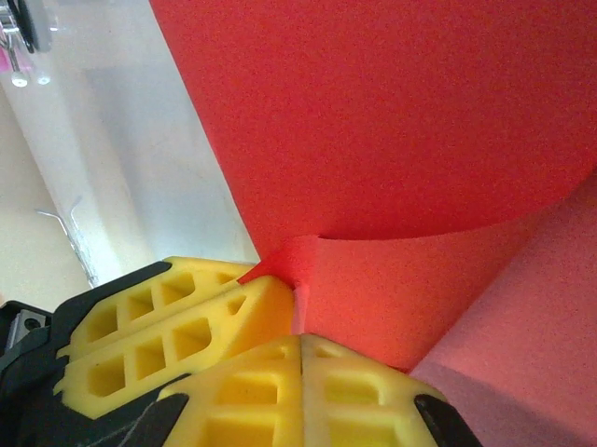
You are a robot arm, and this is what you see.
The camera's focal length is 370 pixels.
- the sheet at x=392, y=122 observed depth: 6.8 cm
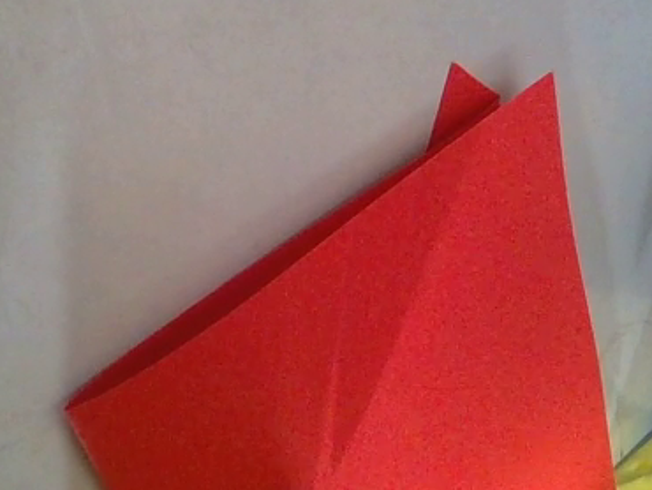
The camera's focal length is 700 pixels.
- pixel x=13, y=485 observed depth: 6.6 cm
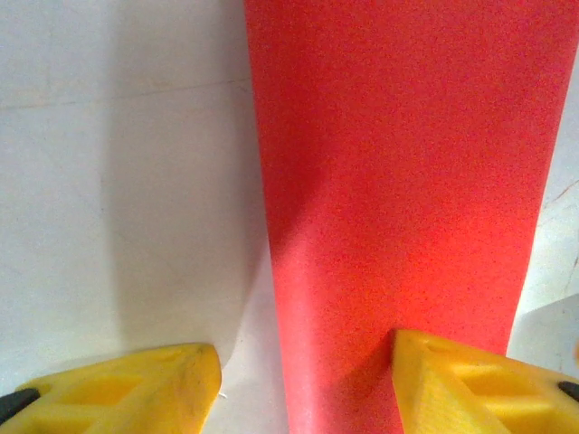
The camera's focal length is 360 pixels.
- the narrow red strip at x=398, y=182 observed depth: 8.4 cm
